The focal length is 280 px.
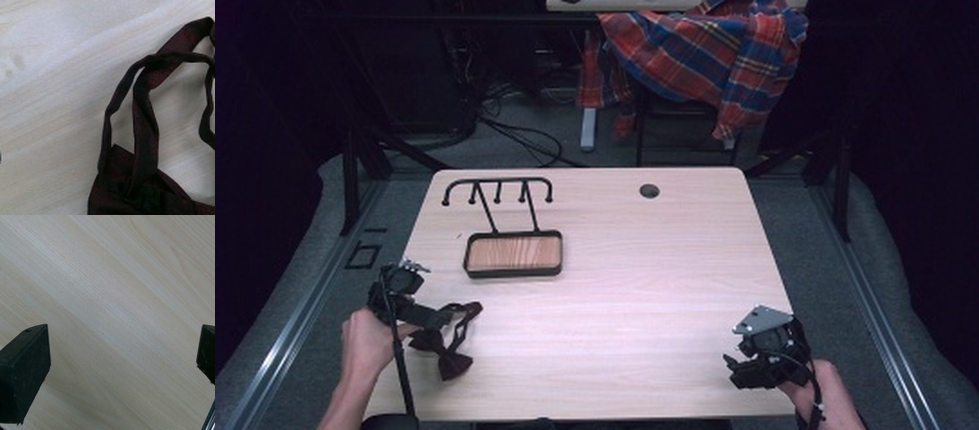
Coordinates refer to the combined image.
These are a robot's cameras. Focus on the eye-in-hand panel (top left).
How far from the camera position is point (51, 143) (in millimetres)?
161

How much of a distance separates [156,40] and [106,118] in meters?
0.055

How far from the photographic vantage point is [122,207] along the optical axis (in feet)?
0.499

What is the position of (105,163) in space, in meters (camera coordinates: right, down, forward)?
(-0.001, 0.031, 0.154)

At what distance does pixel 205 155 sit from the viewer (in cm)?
15.7

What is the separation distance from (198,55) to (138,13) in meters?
0.047

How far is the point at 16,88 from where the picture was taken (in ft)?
0.540

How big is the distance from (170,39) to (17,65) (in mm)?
92

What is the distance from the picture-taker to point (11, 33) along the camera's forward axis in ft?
0.553

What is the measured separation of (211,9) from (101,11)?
6.7 centimetres

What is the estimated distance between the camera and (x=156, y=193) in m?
0.146

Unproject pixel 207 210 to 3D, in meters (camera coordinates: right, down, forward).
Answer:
(0.054, 0.055, 0.146)

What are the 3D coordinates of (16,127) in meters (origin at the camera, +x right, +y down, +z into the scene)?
(-0.053, 0.012, 0.162)

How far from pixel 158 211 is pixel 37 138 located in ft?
0.256

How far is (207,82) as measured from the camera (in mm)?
160

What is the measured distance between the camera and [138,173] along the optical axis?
0.148 metres

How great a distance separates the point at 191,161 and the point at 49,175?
8.1 cm

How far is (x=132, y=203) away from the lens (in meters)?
0.148
